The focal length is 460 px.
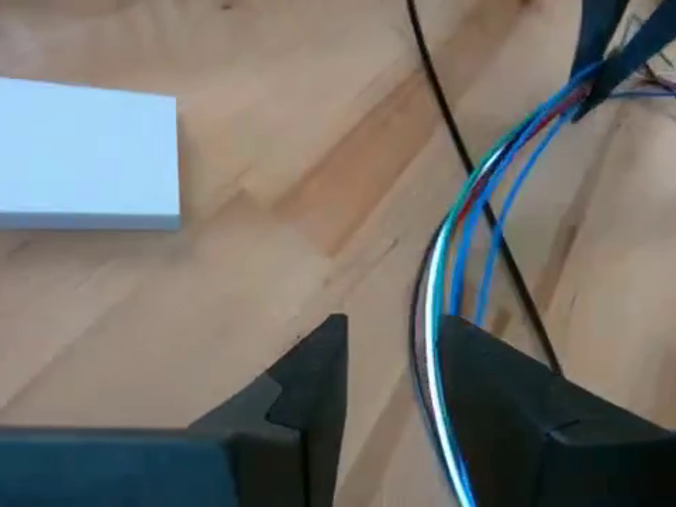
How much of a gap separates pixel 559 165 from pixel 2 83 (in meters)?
0.270

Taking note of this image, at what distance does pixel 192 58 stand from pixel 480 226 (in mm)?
157

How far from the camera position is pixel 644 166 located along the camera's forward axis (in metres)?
0.295

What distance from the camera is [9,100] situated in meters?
0.164

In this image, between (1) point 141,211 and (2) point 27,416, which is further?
(1) point 141,211

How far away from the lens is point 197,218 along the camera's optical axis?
0.177 metres

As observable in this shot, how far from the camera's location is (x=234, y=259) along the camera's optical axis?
0.574 feet

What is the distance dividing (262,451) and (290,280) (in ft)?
0.459

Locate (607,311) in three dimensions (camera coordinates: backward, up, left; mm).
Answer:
(-229, -30, -138)

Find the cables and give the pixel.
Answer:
(458, 240)

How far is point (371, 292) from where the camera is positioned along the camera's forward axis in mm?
192

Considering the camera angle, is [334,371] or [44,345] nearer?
[334,371]

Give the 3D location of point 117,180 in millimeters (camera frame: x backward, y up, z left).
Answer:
(-165, 26, 79)

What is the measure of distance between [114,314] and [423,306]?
0.391 feet

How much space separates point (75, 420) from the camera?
133mm

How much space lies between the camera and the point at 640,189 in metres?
0.282

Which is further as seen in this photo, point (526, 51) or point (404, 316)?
point (526, 51)

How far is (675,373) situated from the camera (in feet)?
0.744
